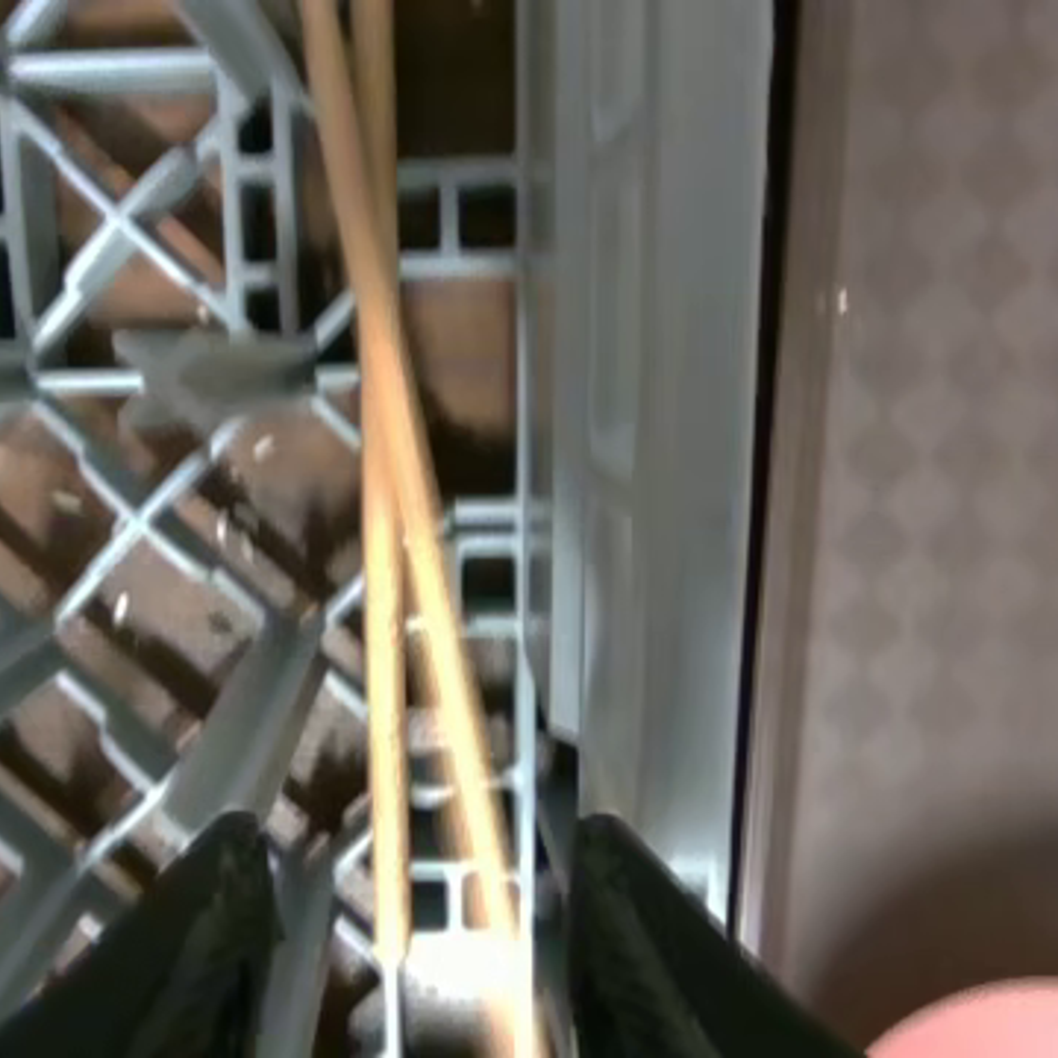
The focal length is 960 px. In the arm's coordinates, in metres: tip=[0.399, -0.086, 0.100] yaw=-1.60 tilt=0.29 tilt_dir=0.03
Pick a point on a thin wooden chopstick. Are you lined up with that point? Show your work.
Thin wooden chopstick: at (392, 412)
Going straight down, the gripper lands at: (405, 639)
Offset right in the picture ≈ -0.003 m
Offset up in the picture ≈ 0.042 m
Picture right, in the arm's axes = (cos(yaw), sin(yaw)) = (cos(-1.60), sin(-1.60)) = (-0.029, -1.000)
Picture up, in the arm's axes = (-sin(yaw), cos(yaw)) = (1.000, -0.029)
Move = offset right * picture right + offset up * picture up = -0.003 * (-0.029, -1.000) + 0.042 * (1.000, -0.029) = (0.042, 0.002) m
New position = tip + move = (0.399, -0.086) + (0.042, 0.002) = (0.441, -0.084) m
Length of the move = sqrt(0.042^2 + 0.002^2) = 0.042 m
Lined up (within 0.02 m)? 0.042 >= 0.02, so no
